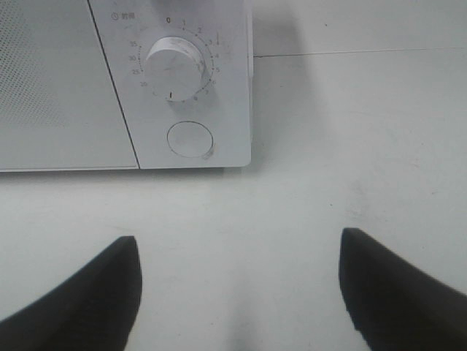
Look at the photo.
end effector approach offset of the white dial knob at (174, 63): 12.9 centimeters.
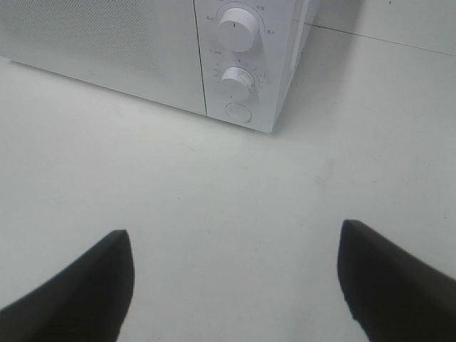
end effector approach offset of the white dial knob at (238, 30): 24.8 centimeters.
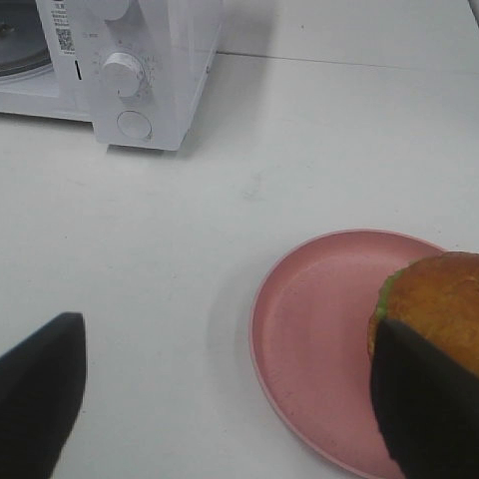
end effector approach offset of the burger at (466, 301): 16.3 centimeters.
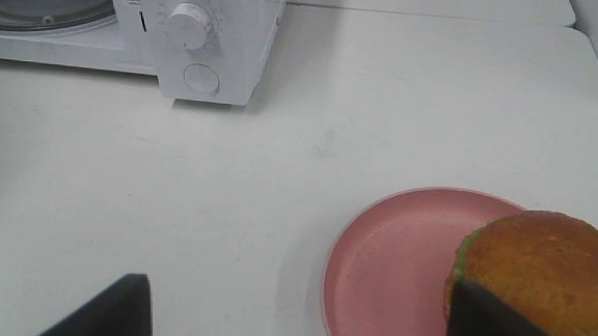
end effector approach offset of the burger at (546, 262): 16.2 centimeters.
